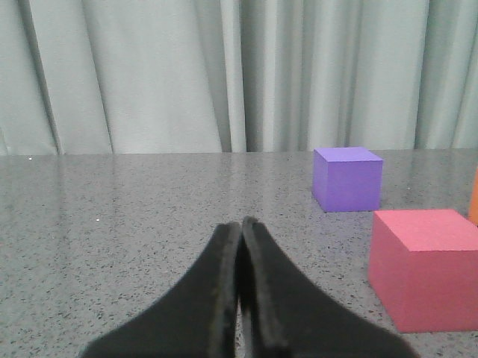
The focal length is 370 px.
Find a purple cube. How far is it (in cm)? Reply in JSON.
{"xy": [347, 173], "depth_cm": 39.9}
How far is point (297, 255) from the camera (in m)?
0.325
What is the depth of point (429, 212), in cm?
27.0
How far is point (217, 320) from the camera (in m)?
0.066
